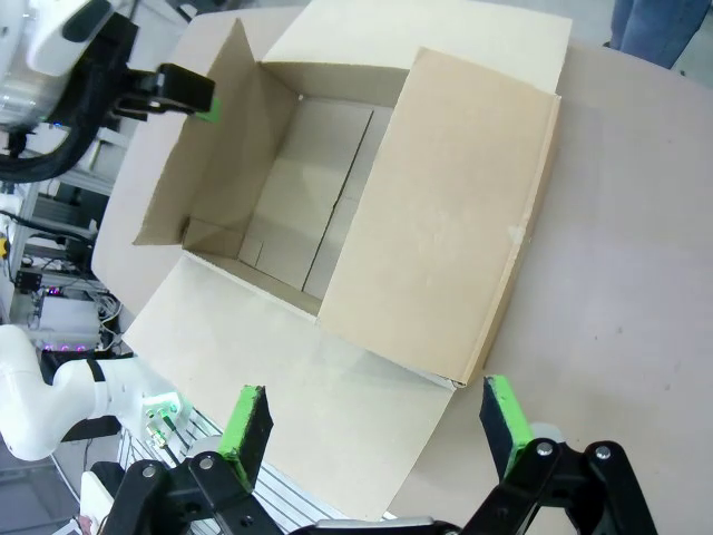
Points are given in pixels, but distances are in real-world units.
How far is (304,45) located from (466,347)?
0.380 m

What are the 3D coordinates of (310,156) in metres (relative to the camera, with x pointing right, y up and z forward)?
(-0.062, 0.158, 0.502)

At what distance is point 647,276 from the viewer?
319mm

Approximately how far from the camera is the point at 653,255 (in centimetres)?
31.8

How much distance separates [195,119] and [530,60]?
34.2cm

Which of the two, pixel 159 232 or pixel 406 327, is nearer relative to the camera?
pixel 406 327

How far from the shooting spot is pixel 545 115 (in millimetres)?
279

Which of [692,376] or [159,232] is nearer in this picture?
[692,376]

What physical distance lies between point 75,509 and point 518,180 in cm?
353.6

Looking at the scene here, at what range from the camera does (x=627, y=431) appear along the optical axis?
310 mm

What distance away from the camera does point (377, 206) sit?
29.5 cm

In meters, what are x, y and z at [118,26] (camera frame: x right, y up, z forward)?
(-0.165, 0.173, 0.202)

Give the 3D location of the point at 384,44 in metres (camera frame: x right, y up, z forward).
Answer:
(0.028, 0.244, 0.370)

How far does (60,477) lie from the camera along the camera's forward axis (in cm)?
237.1

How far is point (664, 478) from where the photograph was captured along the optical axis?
0.283 metres

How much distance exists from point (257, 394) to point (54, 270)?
2.270m

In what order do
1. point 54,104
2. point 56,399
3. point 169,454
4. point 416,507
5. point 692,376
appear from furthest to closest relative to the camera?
point 169,454 > point 56,399 > point 416,507 > point 692,376 > point 54,104

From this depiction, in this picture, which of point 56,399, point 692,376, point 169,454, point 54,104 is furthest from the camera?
point 169,454

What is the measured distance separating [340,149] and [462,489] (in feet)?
1.378

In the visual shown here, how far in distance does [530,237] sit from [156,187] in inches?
15.22

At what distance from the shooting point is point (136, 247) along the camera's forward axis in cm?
65.9

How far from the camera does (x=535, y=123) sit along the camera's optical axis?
28.0 cm

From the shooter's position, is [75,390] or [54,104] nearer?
[54,104]
